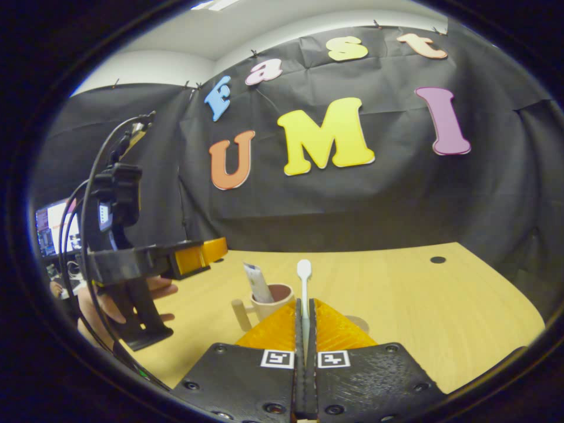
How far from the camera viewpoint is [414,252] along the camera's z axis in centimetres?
49.3

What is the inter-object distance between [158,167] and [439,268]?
4.893 feet

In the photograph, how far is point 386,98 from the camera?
48.8cm

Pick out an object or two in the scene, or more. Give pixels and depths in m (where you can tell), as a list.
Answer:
- round coaster (365, 323): 0.262 m
- desk (459, 305)
- lit screen (49, 221)
- white toothbrush (304, 282)
- cup (270, 301)

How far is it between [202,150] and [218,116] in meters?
0.249

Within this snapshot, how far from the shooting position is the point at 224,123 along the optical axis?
92.0cm

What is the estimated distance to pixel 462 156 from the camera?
1.227ft

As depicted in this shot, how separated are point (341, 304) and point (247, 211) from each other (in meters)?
0.614

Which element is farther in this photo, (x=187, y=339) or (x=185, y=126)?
(x=185, y=126)

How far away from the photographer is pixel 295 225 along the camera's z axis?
73.7 centimetres

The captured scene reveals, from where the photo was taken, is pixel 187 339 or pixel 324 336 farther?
pixel 187 339

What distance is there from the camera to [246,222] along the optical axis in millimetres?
858

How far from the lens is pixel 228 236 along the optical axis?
938mm

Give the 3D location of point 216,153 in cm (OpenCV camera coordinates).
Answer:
(-36.7, -35.5, 94.8)

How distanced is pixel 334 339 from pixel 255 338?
0.045 meters

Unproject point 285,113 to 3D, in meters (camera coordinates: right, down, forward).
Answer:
(-0.002, -0.484, 0.719)

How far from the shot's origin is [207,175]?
3.240 feet

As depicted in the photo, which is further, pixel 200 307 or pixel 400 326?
pixel 200 307
